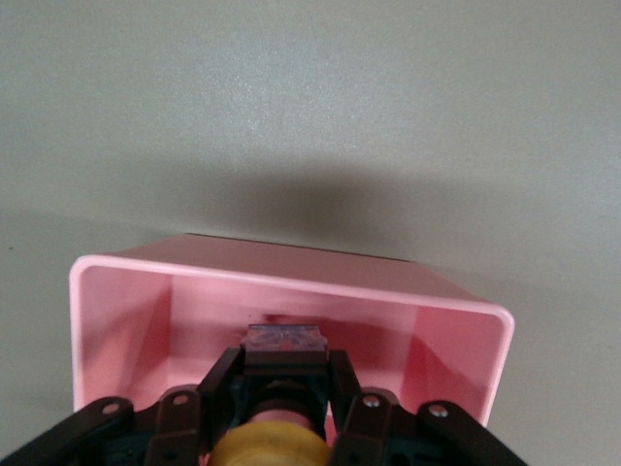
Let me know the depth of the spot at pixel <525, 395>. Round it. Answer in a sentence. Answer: The distance between the camera and the spot at pixel <525, 395> comes out to 21 cm.
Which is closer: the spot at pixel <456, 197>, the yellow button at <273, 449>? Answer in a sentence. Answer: When the spot at pixel <456, 197> and the yellow button at <273, 449> are compared by distance to the camera, the closer is the yellow button at <273, 449>.
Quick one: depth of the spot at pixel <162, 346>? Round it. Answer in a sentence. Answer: The spot at pixel <162, 346> has a depth from the camera of 19 cm.
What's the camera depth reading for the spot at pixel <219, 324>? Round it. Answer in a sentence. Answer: The spot at pixel <219, 324> is at a depth of 19 cm.
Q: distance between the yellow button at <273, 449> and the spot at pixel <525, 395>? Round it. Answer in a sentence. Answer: The direct distance between the yellow button at <273, 449> and the spot at pixel <525, 395> works out to 17 cm.
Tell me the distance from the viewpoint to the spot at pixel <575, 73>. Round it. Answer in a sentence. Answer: The spot at pixel <575, 73> sits 17 cm from the camera.
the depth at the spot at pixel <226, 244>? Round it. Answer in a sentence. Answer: From the lens, the spot at pixel <226, 244> is about 17 cm away.
